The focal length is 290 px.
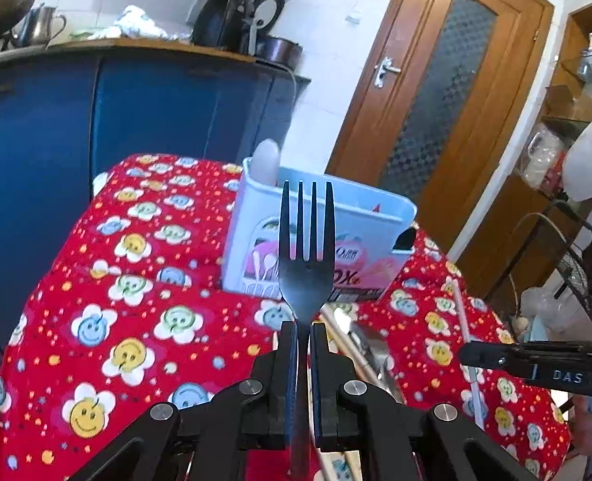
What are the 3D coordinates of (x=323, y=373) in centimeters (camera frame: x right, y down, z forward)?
(0.8, 4.1, 8.3)

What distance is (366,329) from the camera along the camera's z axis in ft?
0.85

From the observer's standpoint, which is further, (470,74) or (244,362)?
(470,74)

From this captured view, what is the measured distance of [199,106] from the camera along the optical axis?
793mm

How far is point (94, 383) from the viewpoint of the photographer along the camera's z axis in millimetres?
144

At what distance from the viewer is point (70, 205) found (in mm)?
500

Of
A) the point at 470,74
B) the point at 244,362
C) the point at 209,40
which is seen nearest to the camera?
the point at 244,362

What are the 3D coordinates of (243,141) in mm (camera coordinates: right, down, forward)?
(-228, -429, 1185)

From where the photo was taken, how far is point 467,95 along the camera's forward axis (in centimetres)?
116.9

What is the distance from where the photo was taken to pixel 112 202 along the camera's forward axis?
1.017 ft

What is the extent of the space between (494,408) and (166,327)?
0.33 meters

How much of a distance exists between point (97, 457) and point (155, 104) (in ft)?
2.52

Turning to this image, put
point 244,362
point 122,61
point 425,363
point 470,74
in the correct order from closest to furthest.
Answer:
point 244,362
point 425,363
point 122,61
point 470,74

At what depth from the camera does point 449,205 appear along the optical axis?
1.45 m

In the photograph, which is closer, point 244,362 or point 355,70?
point 244,362

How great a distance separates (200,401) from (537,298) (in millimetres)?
737

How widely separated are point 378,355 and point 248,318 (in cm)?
11.8

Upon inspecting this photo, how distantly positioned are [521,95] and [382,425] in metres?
1.73

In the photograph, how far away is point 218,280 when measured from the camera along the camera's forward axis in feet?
0.96

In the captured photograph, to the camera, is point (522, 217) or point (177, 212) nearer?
point (177, 212)

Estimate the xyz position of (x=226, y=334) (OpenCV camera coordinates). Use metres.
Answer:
(-0.057, 0.075, 0.220)

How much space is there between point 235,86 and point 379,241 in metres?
0.90

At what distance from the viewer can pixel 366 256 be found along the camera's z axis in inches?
10.64
